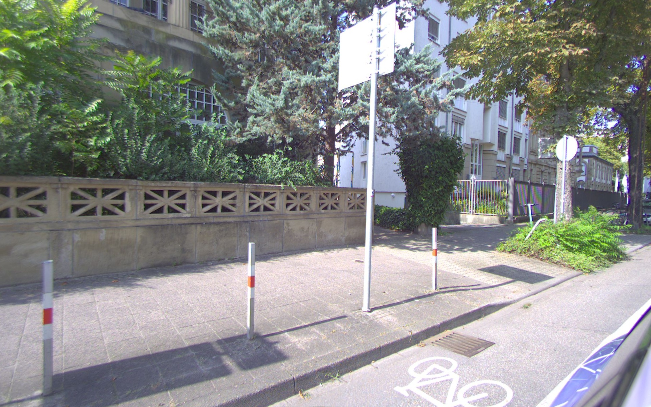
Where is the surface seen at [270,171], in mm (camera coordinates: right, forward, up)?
(-1103, 7349, 597)

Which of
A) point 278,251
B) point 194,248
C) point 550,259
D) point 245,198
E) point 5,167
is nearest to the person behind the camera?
point 5,167

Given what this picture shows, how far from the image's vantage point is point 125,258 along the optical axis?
516cm

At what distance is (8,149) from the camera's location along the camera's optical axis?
4370 mm

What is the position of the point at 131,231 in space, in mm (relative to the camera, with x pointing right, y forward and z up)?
(-2924, 5191, -478)

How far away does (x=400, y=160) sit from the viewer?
11311 millimetres

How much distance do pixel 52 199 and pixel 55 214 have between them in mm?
209

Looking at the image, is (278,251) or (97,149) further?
(278,251)

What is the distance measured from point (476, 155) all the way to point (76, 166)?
91.2 ft

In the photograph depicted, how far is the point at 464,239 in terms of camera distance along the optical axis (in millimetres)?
9990

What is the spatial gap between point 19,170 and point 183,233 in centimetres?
244

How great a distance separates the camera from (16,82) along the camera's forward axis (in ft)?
15.4

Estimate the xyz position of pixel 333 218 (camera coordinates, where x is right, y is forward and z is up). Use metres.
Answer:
(0.29, 8.04, -0.43)

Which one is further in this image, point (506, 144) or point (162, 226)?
point (506, 144)

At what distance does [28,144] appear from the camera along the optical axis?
15.4ft

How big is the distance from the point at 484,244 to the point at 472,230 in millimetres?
3025

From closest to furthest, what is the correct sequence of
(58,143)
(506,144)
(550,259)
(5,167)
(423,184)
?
(5,167)
(58,143)
(550,259)
(423,184)
(506,144)

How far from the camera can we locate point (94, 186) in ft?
16.0

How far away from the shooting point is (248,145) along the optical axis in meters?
9.21

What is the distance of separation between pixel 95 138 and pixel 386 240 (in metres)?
7.00

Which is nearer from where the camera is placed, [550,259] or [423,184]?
[550,259]

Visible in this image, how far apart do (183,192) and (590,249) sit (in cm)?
897

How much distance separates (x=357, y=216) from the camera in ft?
28.3
